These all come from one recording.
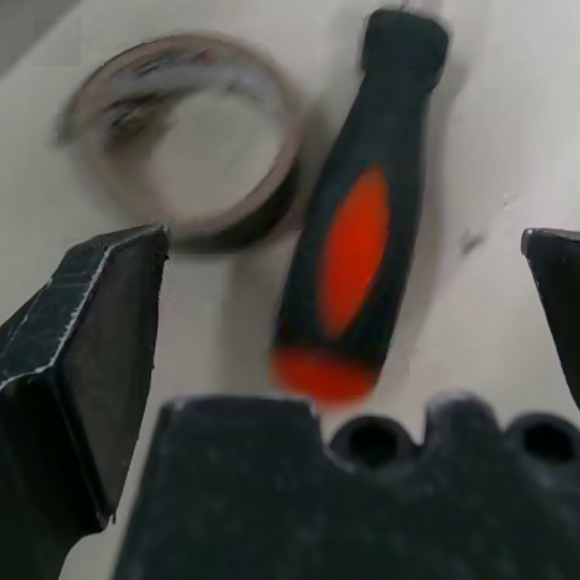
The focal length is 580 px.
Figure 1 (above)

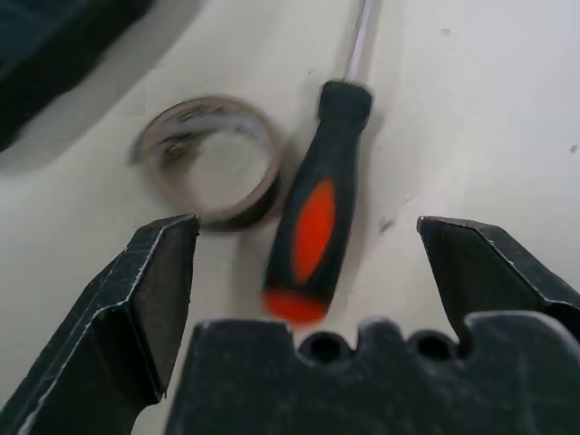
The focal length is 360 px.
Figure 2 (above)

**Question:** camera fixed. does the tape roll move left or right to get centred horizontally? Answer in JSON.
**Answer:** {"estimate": "right"}

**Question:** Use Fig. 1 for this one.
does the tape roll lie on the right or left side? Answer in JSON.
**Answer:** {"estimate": "left"}

